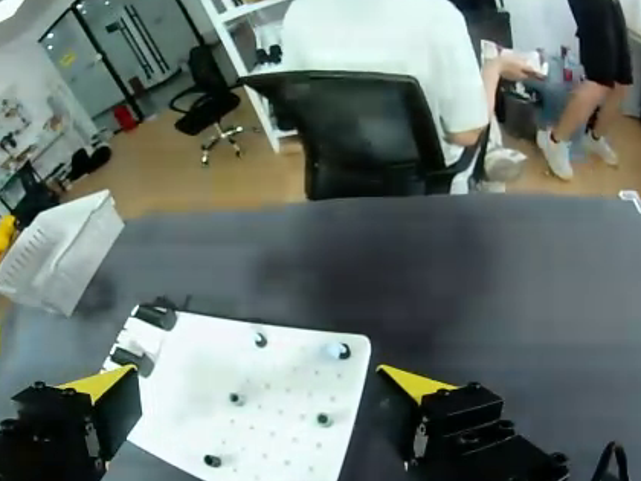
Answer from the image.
The surface at (x=132, y=277) lies at roughly 42cm from the camera.
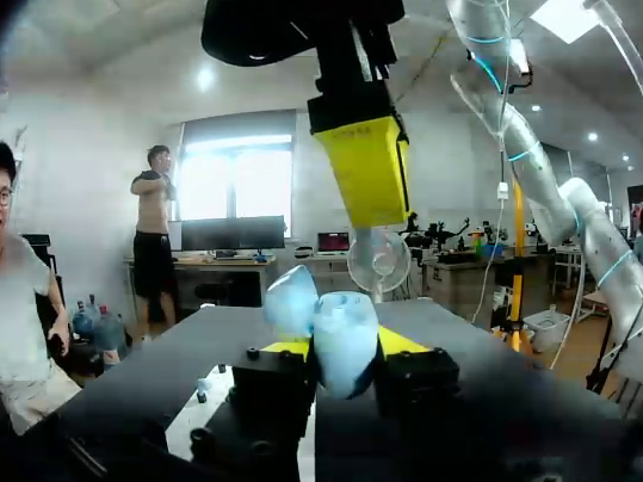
The surface at (x=202, y=116) lies at roughly 266cm from the camera.
